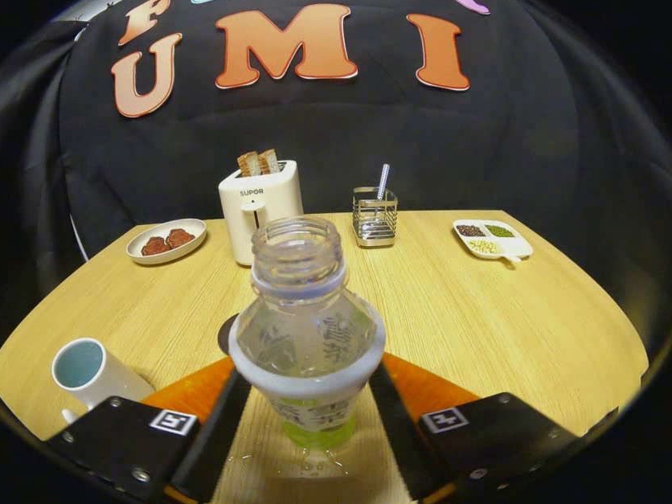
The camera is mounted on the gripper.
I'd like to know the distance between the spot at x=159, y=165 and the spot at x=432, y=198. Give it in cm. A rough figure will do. Around 79 cm, point to point.
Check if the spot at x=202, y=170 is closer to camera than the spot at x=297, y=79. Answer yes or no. No.
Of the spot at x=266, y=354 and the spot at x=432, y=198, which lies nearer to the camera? Closer: the spot at x=266, y=354
